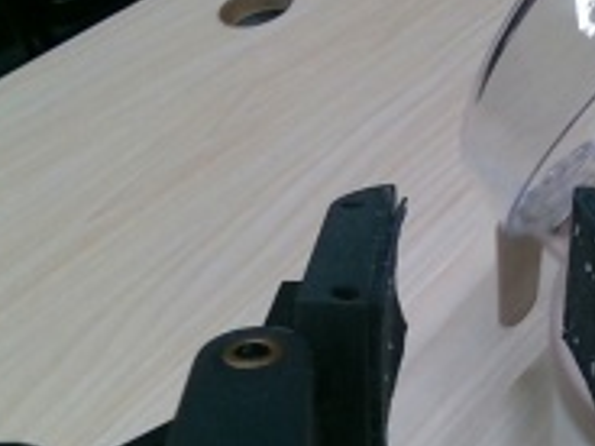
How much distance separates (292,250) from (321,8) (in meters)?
0.20

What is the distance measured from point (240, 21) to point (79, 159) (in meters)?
0.15

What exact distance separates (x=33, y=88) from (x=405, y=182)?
0.850ft

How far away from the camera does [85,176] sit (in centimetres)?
39.1

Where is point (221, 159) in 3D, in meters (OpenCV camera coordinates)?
(-0.036, -0.032, 0.372)

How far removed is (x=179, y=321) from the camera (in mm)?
305

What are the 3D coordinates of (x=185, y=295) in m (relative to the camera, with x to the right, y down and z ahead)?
(-0.046, 0.031, 0.313)

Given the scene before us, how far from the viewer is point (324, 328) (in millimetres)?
79

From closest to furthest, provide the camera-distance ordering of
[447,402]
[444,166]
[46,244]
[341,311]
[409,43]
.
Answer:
1. [341,311]
2. [447,402]
3. [444,166]
4. [46,244]
5. [409,43]

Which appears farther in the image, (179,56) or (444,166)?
(179,56)

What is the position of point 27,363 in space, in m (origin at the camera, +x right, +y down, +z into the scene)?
(-0.108, 0.058, 0.312)

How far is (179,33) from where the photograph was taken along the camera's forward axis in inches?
18.54

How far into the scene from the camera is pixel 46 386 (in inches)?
11.84

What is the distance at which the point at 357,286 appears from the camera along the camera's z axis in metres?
0.08

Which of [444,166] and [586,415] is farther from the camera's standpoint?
[444,166]

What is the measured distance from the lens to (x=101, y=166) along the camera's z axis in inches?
15.48

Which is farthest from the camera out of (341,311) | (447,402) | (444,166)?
(444,166)

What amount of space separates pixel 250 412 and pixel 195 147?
0.33 m

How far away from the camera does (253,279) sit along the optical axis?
309 millimetres

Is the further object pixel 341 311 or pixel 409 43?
pixel 409 43

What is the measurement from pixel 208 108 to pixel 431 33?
0.13 m

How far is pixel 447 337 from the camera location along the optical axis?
0.856 ft

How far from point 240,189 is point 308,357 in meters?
0.28
